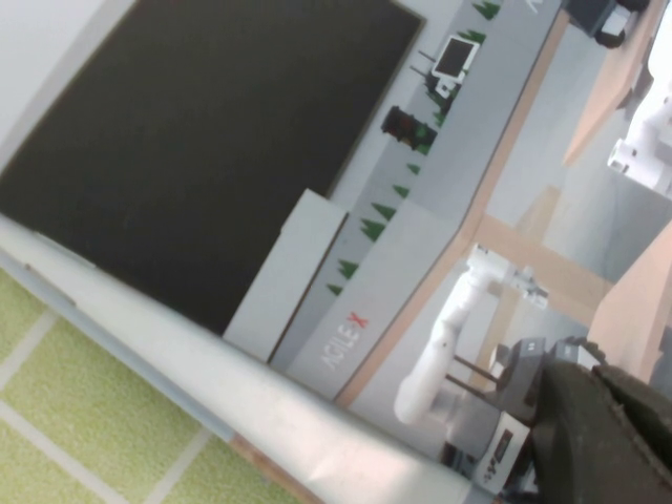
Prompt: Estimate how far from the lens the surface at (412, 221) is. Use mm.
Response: Its depth is about 149 millimetres.

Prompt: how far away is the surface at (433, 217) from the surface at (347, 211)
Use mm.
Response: Best guess: 20 millimetres.

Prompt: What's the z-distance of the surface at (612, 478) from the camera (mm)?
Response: Its depth is about 77 millimetres.

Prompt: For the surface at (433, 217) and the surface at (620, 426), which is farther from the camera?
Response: The farther one is the surface at (433, 217).

